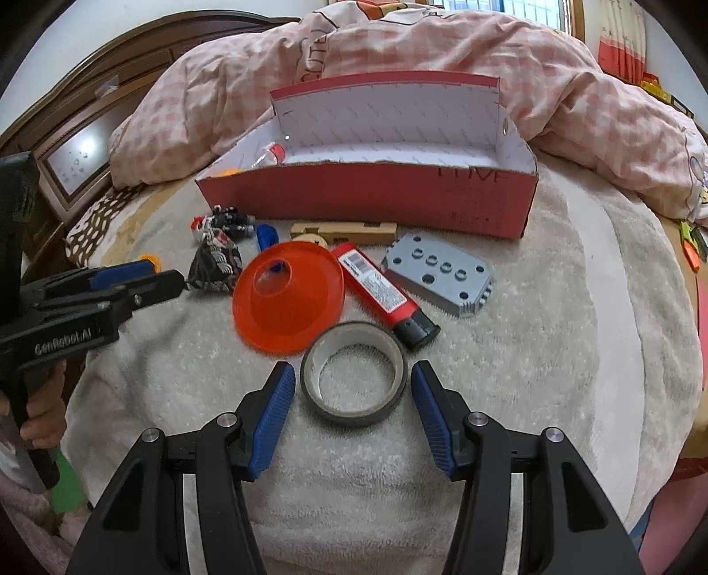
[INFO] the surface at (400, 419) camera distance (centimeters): 11.2
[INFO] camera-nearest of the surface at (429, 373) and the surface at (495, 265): surface at (429, 373)
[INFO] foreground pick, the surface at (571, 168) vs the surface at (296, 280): surface at (296, 280)
